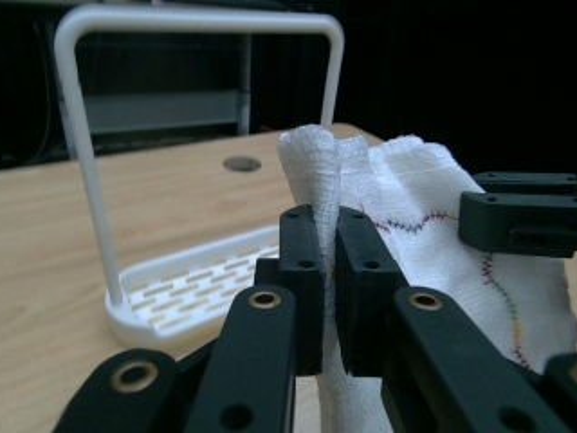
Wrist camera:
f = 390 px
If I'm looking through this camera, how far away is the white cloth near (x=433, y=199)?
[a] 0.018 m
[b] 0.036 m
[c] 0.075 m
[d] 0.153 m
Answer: [d] 0.153 m
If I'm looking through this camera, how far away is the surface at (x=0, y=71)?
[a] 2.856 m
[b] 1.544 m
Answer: [b] 1.544 m
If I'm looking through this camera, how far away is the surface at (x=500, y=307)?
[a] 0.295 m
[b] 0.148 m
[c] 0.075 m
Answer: [b] 0.148 m
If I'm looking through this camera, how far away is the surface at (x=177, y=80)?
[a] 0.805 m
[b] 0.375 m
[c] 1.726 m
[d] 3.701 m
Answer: [c] 1.726 m
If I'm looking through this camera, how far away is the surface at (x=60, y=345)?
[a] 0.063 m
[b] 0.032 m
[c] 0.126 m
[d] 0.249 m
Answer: [d] 0.249 m
